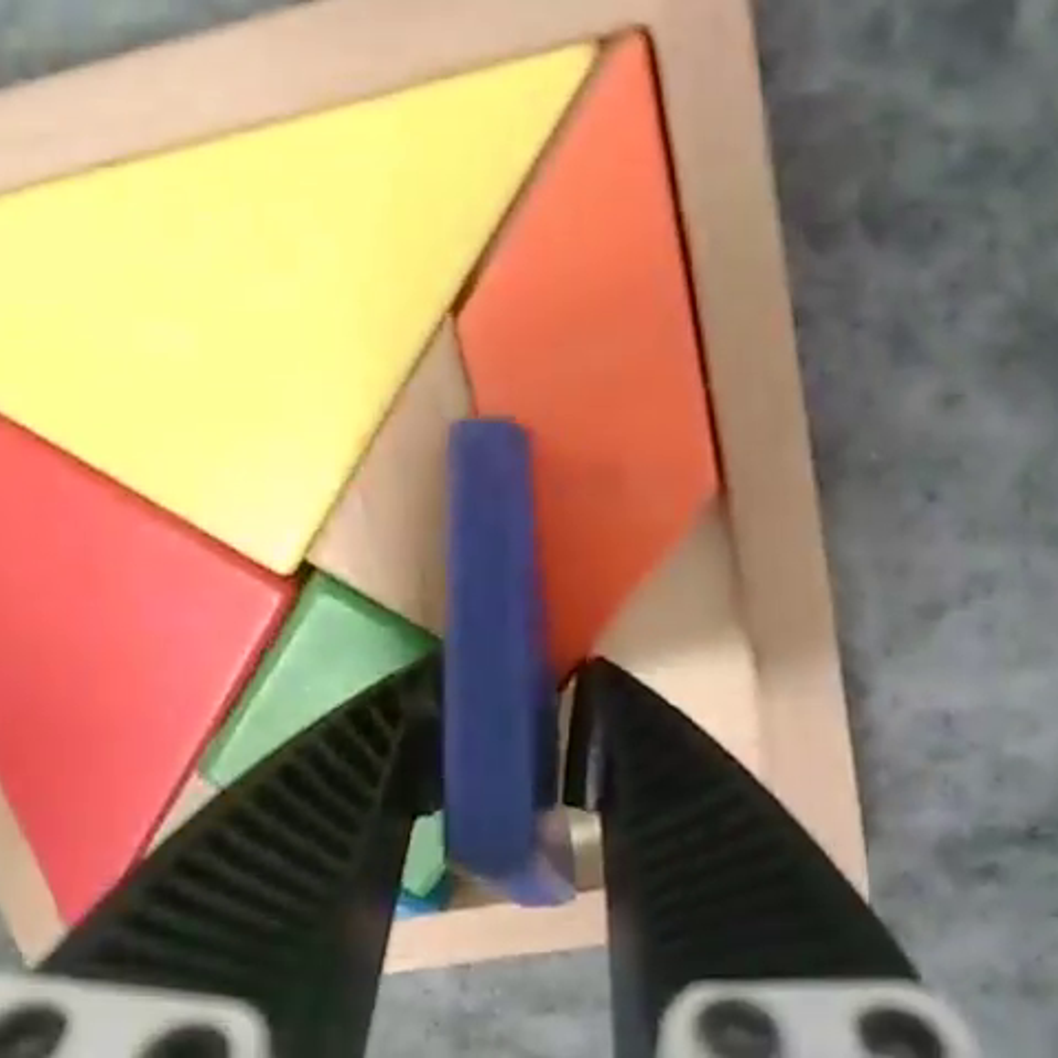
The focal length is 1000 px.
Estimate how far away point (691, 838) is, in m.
0.093
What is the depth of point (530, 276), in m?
0.108
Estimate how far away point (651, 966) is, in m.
0.080
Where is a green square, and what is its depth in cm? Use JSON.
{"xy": [314, 673], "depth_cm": 12.6}
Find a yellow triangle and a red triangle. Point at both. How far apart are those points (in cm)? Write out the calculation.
Yellow triangle: pixel (210, 307), depth: about 11.4 cm
Red triangle: pixel (12, 642), depth: about 13.2 cm
Gap across the image: about 5.1 cm
Depth gap = 13.2 - 11.4 = 1.8 cm
Total distance = sqrt(gap across the image^2 + depth gap^2) = sqrt(5.1^2 + 1.8^2) = 5.4 cm
